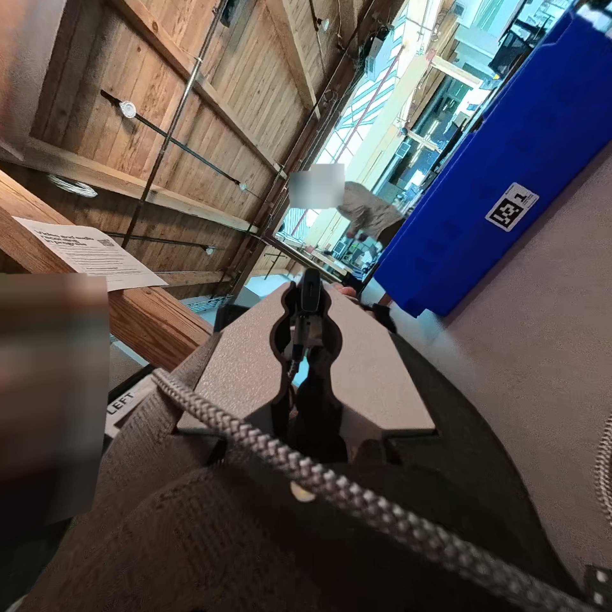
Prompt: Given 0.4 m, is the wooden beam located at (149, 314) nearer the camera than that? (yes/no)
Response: No

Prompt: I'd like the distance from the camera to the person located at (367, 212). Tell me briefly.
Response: Close to 1.70 m.

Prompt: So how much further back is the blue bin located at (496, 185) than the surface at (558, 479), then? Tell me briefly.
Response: About 0.16 m further away.

